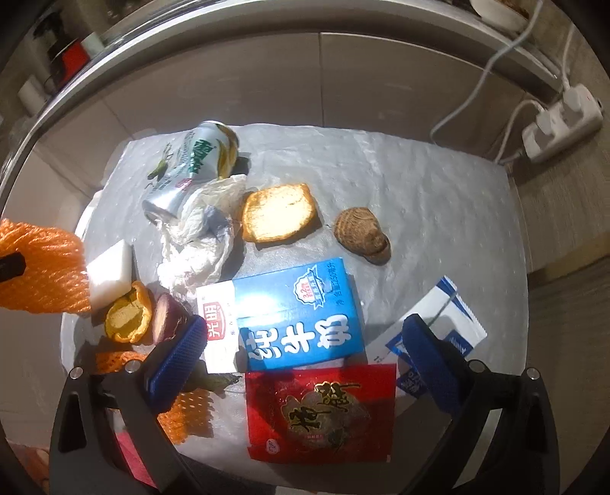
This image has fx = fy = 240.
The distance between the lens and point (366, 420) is 5.7in.
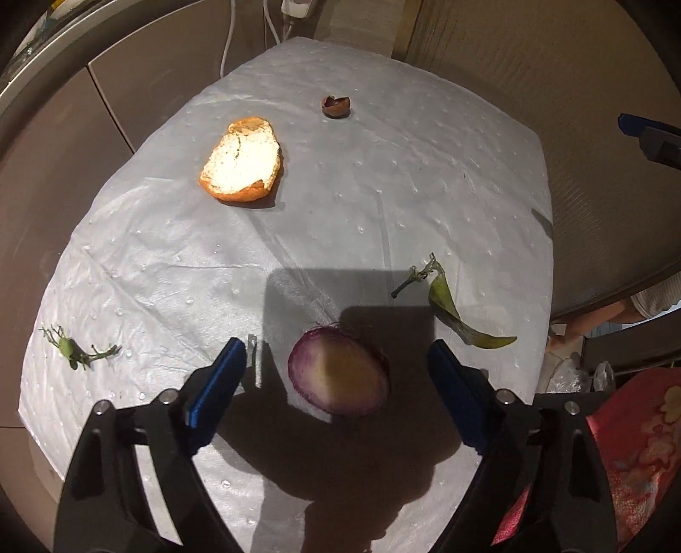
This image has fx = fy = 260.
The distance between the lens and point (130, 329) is 4.8in.
